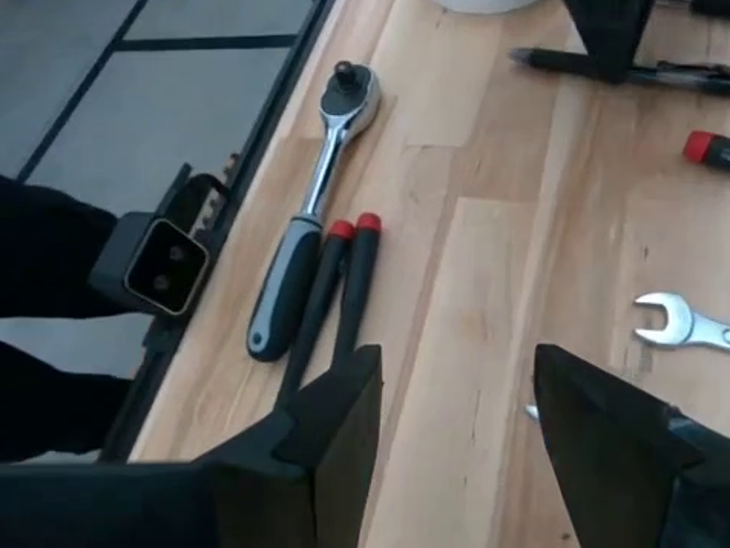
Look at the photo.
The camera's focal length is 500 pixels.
i need the depth for the black-handled ratchet at x=302, y=227 -> about 27.8 cm
How far does the spot at pixel x=402, y=458 lie from the point of view of this shot? -> about 22.2 cm
Which is farther away in this picture, the spot at pixel x=500, y=340 or the spot at pixel x=574, y=83? -> the spot at pixel x=574, y=83
Estimate the distance from the camera to the spot at pixel x=140, y=115. -> about 194.9 cm
Estimate, in the real 3D scene, the distance from the spot at pixel x=500, y=340 to the black-handled ratchet at x=302, y=227. -> about 12.3 cm
Which of the two, the spot at pixel x=583, y=384 or the spot at pixel x=121, y=118, is further from the camera? -> the spot at pixel x=121, y=118
Guess how far the spot at pixel x=143, y=235 is from the lens. -> about 26.4 cm
The spot at pixel x=143, y=235 to the spot at pixel x=140, y=115, how far? -> about 192.2 cm
